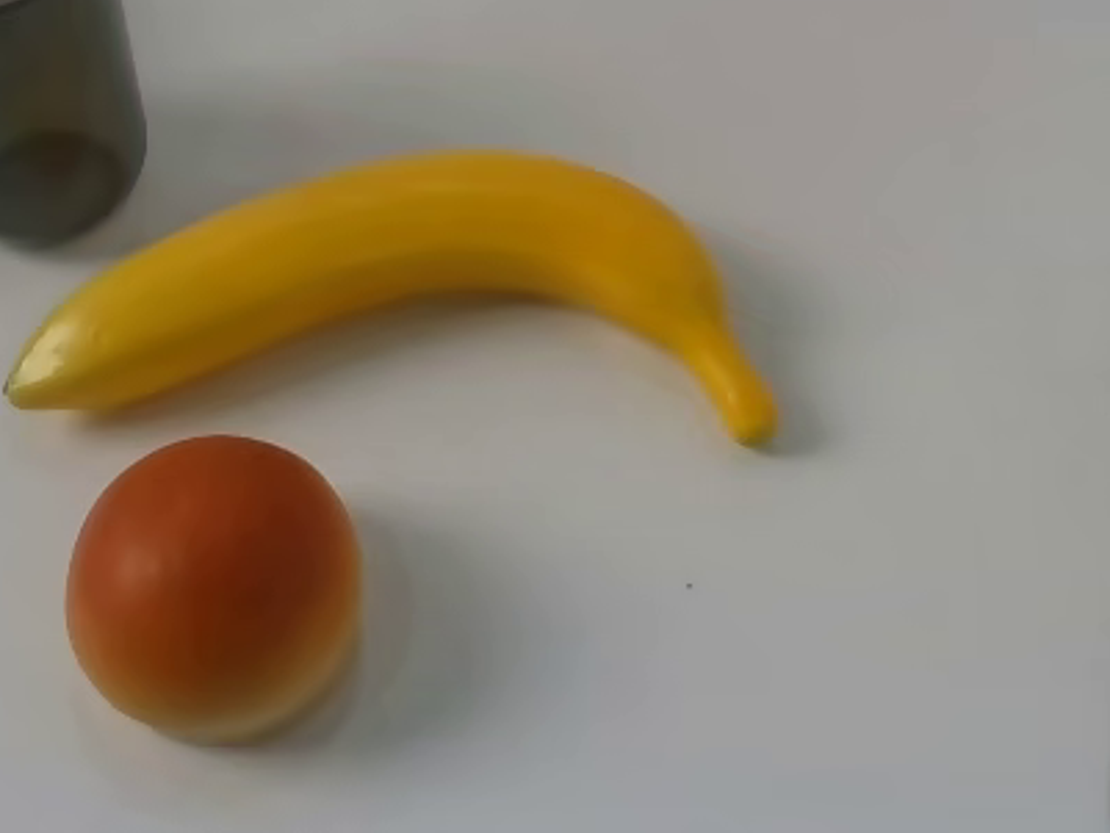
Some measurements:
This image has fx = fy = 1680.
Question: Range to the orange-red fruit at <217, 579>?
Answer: 14.0 in or so.

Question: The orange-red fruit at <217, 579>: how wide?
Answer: Just about 2.5 in.

